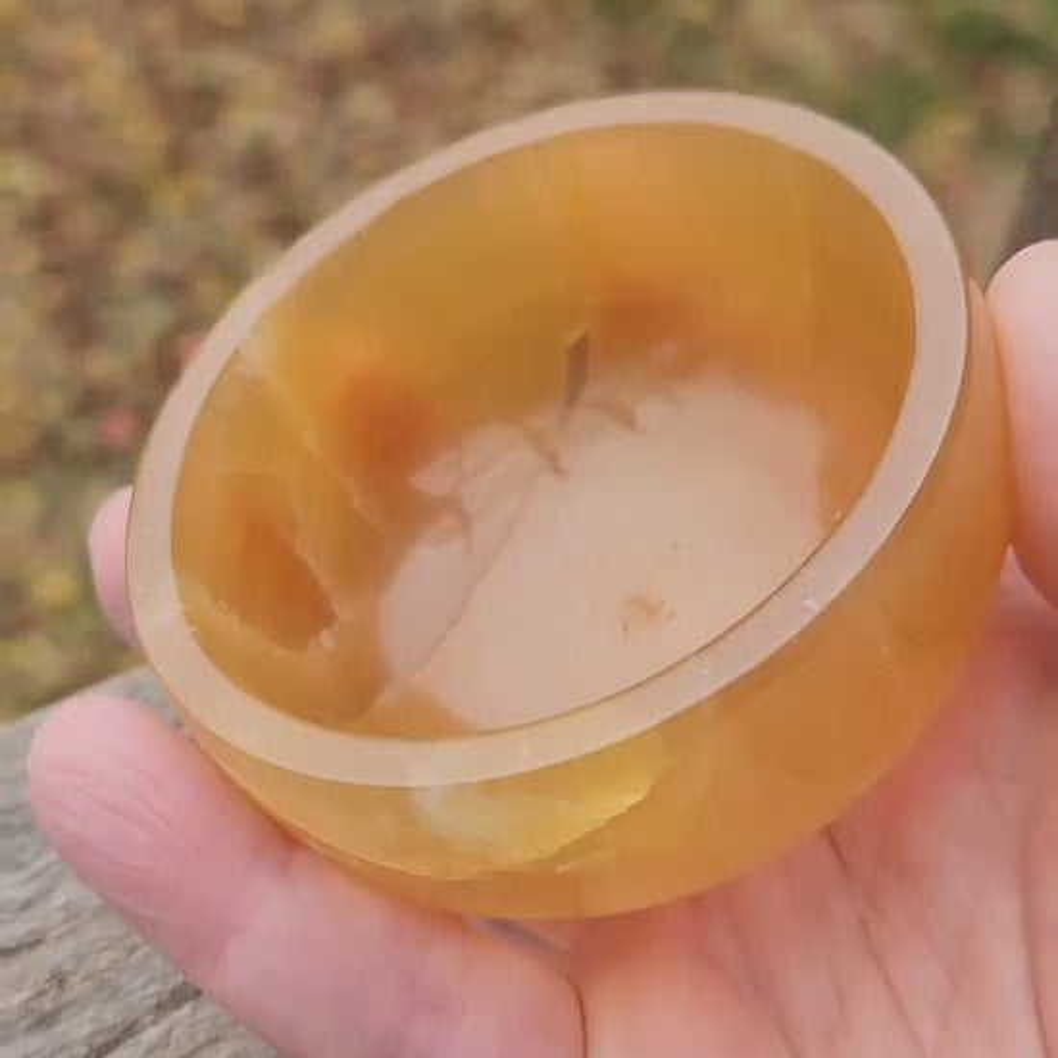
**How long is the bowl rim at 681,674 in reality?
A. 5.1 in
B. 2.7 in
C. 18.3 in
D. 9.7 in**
B.

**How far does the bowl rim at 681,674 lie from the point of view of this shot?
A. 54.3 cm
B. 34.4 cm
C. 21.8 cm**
C.

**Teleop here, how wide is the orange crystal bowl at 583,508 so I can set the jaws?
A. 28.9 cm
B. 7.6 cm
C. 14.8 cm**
B.

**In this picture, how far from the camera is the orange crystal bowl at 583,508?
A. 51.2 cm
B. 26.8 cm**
B.

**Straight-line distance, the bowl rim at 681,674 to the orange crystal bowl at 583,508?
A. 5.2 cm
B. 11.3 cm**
A.

